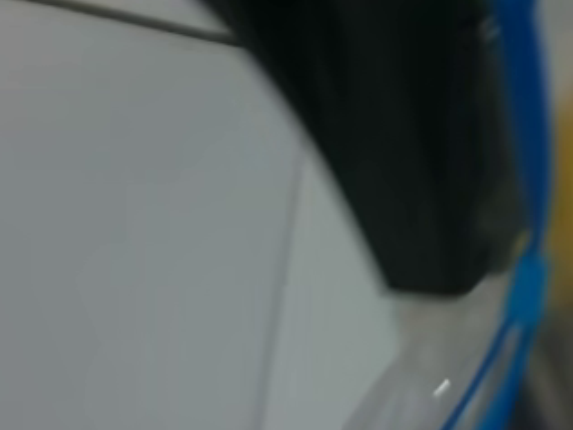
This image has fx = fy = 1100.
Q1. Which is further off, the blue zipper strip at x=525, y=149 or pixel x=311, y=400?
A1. pixel x=311, y=400

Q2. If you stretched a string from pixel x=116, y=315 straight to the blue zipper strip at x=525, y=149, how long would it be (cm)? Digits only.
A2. 38.7

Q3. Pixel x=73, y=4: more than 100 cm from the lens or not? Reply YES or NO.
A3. NO

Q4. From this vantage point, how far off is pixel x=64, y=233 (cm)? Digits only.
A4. 53.8

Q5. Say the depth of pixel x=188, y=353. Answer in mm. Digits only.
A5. 561

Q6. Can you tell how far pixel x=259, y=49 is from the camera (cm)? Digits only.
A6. 19.2

